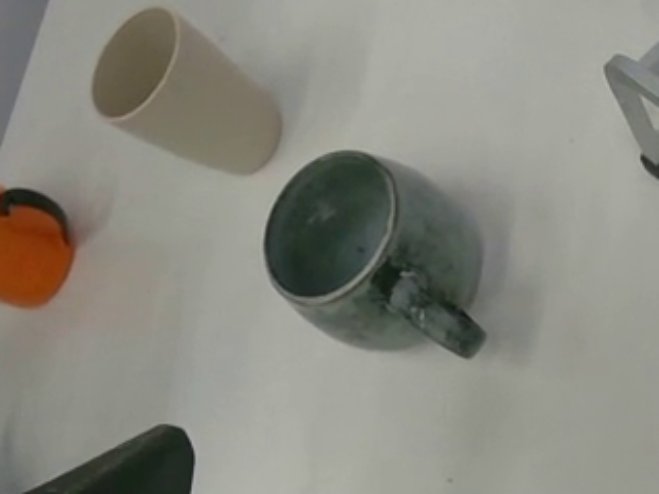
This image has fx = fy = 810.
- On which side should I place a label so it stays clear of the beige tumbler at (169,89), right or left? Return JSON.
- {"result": "right"}
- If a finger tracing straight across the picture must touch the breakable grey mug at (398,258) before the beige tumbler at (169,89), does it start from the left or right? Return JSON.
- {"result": "right"}
